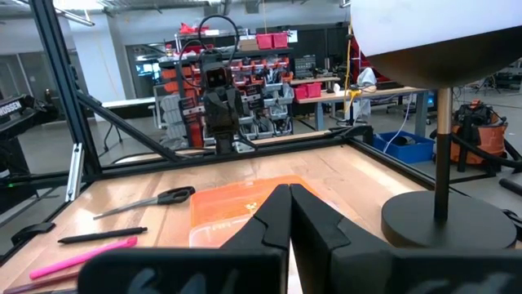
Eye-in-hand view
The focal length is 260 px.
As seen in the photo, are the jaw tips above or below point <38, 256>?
Above.
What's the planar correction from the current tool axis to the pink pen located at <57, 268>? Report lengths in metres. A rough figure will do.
Left 0.31 metres / down 0.24 metres.
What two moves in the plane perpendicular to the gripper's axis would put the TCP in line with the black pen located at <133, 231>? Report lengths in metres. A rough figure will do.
Left 0.23 metres / down 0.23 metres.
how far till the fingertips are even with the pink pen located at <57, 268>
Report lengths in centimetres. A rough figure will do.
19 centimetres.
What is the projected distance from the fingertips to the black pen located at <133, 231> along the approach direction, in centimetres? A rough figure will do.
27 centimetres.
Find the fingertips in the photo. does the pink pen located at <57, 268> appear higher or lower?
Lower.
